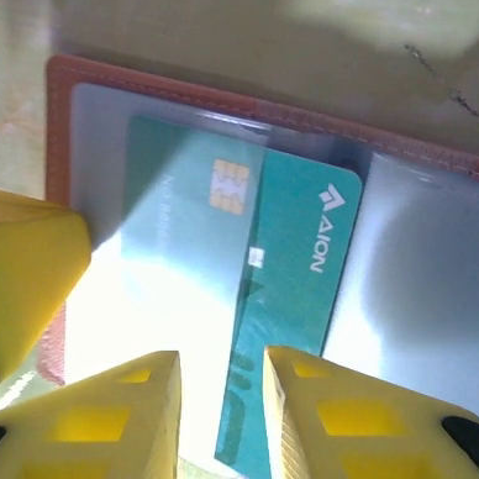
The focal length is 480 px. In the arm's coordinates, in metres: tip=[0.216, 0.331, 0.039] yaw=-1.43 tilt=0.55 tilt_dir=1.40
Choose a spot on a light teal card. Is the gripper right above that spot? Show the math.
Light teal card: pixel (180, 257)
Spot straight below the gripper: (264, 323)
Error right in the picture ~ -0.021 m
Error up in the picture ~ 0.013 m
Picture right, in the arm's axes = (cos(yaw), sin(yaw)) = (cos(-1.43), sin(-1.43)) = (0.140, -0.990)
Picture up, in the arm's axes = (-sin(yaw), cos(yaw)) = (0.990, 0.140)
Move = error right * picture right + error up * picture up = -0.021 * (0.140, -0.990) + 0.013 * (0.990, 0.140) = (0.010, 0.023) m
Target = tip + move = (0.216, 0.331) + (0.010, 0.023) = (0.226, 0.354) m
Distance to move = sqrt(0.010**2 + 0.023**2) = 0.025 m
Lined up (within 0.02 m)? 0.025 >= 0.02, so no
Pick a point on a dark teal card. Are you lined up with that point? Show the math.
Dark teal card: pixel (304, 294)
Spot straight below the gripper: (264, 323)
Error right in the picture ~ 0.008 m
Error up in the picture ~ 0.010 m
Picture right, in the arm's axes = (cos(yaw), sin(yaw)) = (cos(-1.43), sin(-1.43)) = (0.140, -0.990)
Picture up, in the arm's axes = (-sin(yaw), cos(yaw)) = (0.990, 0.140)
Move = error right * picture right + error up * picture up = 0.008 * (0.140, -0.990) + 0.010 * (0.990, 0.140) = (0.011, -0.007) m
Target = tip + move = (0.216, 0.331) + (0.011, -0.007) = (0.227, 0.324) m
Distance to move = sqrt(0.011**2 + (-0.007)**2) = 0.013 m
Lined up (within 0.02 m)? 0.013 < 0.02, so yes
